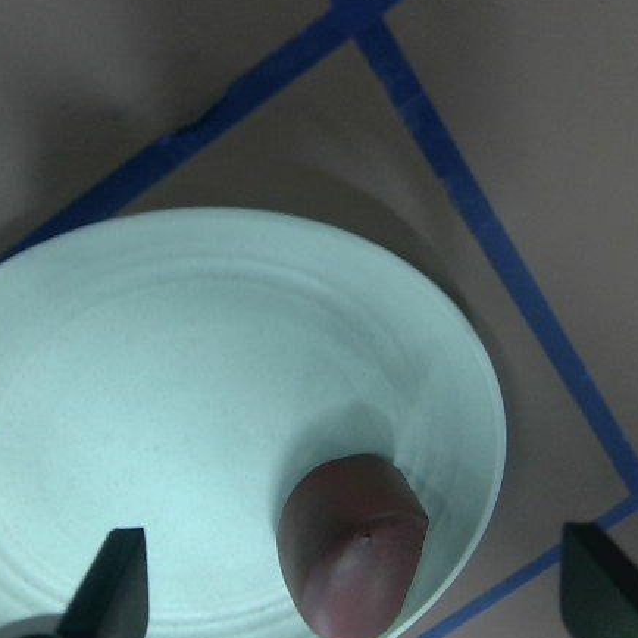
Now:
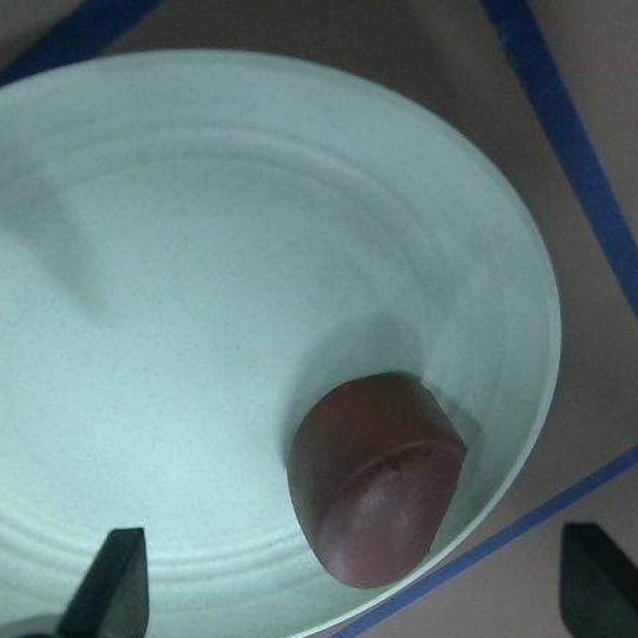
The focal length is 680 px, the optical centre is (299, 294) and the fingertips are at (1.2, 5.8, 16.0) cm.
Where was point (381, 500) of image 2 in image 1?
[355, 564]
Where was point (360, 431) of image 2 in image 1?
[338, 503]
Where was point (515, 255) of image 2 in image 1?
[463, 356]
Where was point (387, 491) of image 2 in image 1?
[360, 556]
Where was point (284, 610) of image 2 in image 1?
out of view
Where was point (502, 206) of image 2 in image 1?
[448, 319]
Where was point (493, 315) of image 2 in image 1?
[450, 405]
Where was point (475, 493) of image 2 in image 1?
[442, 560]
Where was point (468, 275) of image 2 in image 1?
[427, 372]
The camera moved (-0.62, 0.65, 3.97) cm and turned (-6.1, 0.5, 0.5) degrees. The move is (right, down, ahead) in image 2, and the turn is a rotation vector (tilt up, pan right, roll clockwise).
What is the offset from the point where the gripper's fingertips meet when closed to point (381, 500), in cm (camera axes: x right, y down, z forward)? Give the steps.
In image 1: (355, 564)
Lens distortion: small
With the camera's turn undone = (355, 564) rotated by (6.1, -0.5, -0.5) degrees = (349, 483)
Shift in x = 349 − 381 = -32 px
Pixels from centre = 349 − 299 = 50 px
Depth = (focal length × move right − pixels from centre × move ahead) / shift = (680 × (-0.62) − 50 × 3.97) / (-32) = (-421.6 − 198.5) / (-32) = -620.1 / (-32) = 19.4 cm
Right of the camera = (x − centre x) × depth / focal length = (381 − 299) × 19.4 / 680 = 2.3 cm
Down from the camera = (y − centre y) × depth / focal length = (500 − 294) × 19.4 / 680 = 5.9 cm
From the fingertips = (right, down, depth) − fingertips = (2.3, 5.9, 19.4) − (1.2, 5.8, 16.0) = (1.1, 0.1, 3.4) cm
Would closing now pinch that exact spot? no
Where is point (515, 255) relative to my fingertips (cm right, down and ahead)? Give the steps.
In image 1: (463, 356)
Lens distortion: small
With the camera's turn undone = (463, 356) rotated by (6.1, -0.5, -0.5) degrees = (456, 282)
Shift in x = 456 − 515 = -59 px
Pixels from centre = 456 − 299 = 157 px
Depth = (focal length × move right − pixels from centre × move ahead) / shift = (680 × (-0.62) − 157 × 3.97) / (-59) = (-421.6 − 623.29) / (-59) = -1044.89 / (-59) = 17.7 cm
Right of the camera = (x − centre x) × depth / focal length = (515 − 299) × 17.7 / 680 = 5.6 cm
Down from the camera = (y − centre y) × depth / focal length = (255 − 294) × 17.7 / 680 = -1.0 cm
From the fingertips = (right, down, depth) − fingertips = (5.6, -1.0, 17.7) − (1.2, 5.8, 16.0) = (4.4, -6.8, 1.7) cm
Would closing now pinch that exact spot? no
